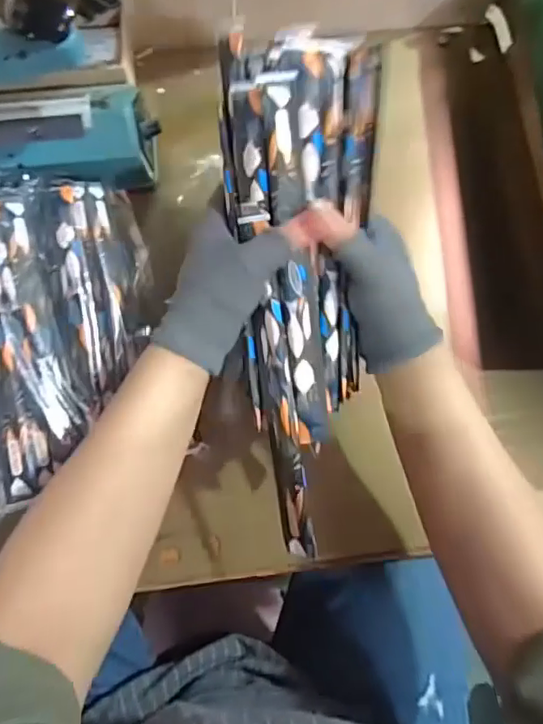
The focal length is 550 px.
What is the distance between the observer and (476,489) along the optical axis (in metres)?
0.357

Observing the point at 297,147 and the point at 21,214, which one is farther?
the point at 21,214

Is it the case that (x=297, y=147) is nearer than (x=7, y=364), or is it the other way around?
(x=297, y=147)

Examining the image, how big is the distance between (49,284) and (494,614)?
1.257 feet

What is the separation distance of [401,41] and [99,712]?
25.76 inches

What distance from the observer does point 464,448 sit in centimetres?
35.9

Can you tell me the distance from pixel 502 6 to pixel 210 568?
624 millimetres

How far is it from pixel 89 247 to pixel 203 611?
2.019 ft

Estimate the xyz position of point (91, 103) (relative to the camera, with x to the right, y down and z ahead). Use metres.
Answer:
(-0.147, -0.213, 0.420)

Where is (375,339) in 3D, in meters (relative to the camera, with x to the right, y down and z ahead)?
(0.068, -0.019, 0.369)

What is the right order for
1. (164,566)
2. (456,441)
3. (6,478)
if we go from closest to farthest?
(456,441) → (6,478) → (164,566)

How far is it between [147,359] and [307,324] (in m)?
0.104

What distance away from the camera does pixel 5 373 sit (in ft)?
1.351

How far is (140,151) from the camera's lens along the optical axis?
17.92 inches

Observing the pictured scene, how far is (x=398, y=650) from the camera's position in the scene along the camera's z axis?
1.619 ft

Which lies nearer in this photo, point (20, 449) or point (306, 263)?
point (306, 263)

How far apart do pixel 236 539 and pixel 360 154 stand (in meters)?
0.317

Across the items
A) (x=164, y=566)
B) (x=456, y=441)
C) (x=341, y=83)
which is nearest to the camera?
(x=341, y=83)

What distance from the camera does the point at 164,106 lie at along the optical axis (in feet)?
1.697

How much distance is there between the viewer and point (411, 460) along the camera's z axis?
0.391 m

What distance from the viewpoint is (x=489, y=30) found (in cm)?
56.0

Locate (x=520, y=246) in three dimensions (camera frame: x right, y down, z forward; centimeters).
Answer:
(26.0, -12.5, 57.2)

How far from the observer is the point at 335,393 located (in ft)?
1.278
